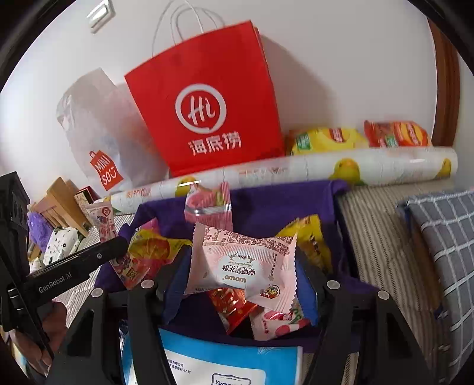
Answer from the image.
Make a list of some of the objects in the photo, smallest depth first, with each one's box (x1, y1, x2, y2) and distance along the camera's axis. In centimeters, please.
- red candy packet: [208, 288, 257, 335], 15.4 cm
- yellow chip bag: [276, 215, 332, 274], 15.9 cm
- white patterned roll: [100, 147, 458, 214], 21.7 cm
- red paper bag: [125, 21, 284, 177], 24.1 cm
- white plastic bag: [57, 69, 167, 196], 26.7 cm
- purple fabric storage box: [95, 180, 372, 352], 26.7 cm
- yellow chip bag: [288, 127, 369, 155], 29.6 cm
- red paper bag: [89, 150, 123, 191], 33.5 cm

